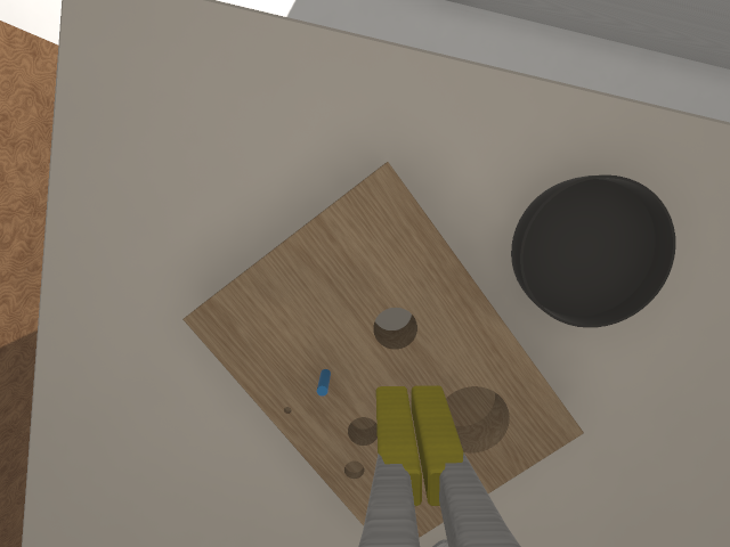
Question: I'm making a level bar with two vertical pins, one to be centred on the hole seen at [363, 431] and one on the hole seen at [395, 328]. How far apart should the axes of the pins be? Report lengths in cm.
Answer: 7

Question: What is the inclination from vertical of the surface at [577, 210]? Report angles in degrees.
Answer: 90

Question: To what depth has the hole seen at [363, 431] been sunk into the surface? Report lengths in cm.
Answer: 2

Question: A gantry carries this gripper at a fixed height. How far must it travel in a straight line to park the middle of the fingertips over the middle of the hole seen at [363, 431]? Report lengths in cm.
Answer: 9

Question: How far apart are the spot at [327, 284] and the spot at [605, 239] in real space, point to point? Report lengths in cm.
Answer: 17

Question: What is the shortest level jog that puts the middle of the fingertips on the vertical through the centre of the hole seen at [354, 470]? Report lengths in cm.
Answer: 12

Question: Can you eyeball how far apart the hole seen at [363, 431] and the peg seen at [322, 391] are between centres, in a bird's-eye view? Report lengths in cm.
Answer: 4

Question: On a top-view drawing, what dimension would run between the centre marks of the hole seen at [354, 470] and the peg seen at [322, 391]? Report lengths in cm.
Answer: 6

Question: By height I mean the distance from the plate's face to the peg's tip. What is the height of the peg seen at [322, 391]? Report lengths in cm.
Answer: 2

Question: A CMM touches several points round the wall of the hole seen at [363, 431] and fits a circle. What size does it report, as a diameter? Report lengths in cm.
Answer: 2

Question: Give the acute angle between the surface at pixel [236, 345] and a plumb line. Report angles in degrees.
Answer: 90

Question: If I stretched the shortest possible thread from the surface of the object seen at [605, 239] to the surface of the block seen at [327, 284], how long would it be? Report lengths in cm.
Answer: 2

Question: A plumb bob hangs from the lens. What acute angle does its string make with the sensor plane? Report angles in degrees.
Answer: 78

